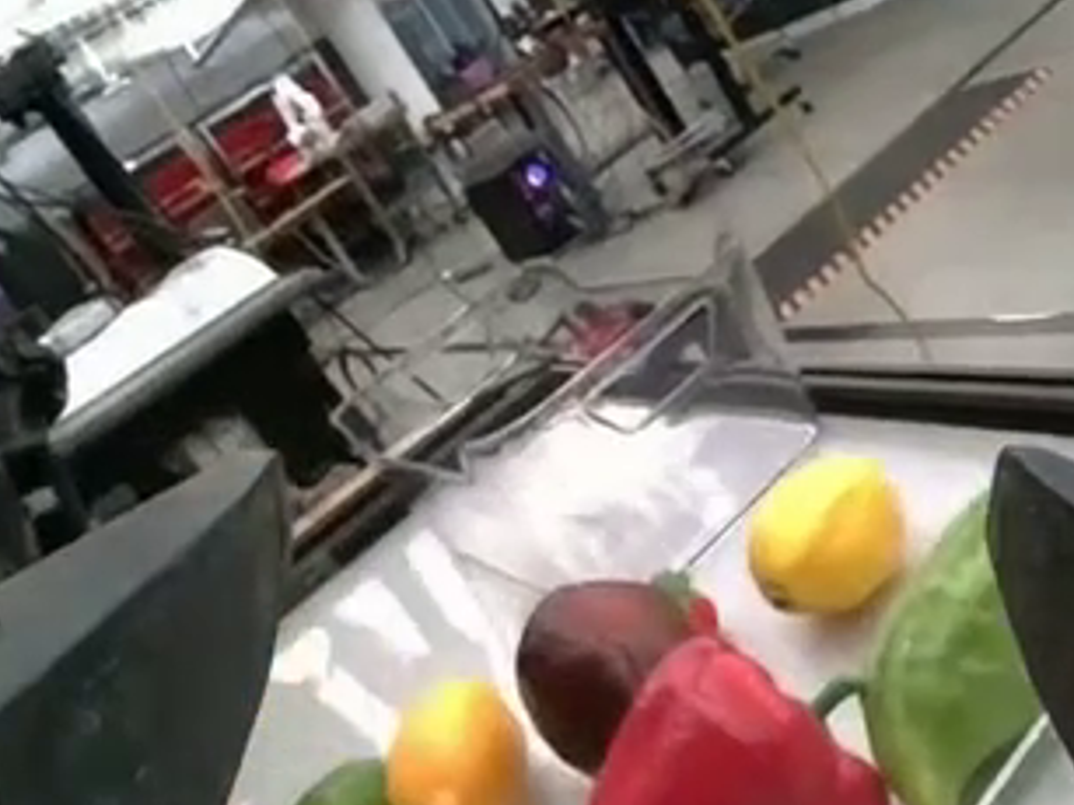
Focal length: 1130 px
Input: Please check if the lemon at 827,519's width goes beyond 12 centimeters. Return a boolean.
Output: False
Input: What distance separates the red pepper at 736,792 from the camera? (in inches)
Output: Close to 12.0 inches.
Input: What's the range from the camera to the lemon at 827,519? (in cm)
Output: Around 41.1 centimeters.
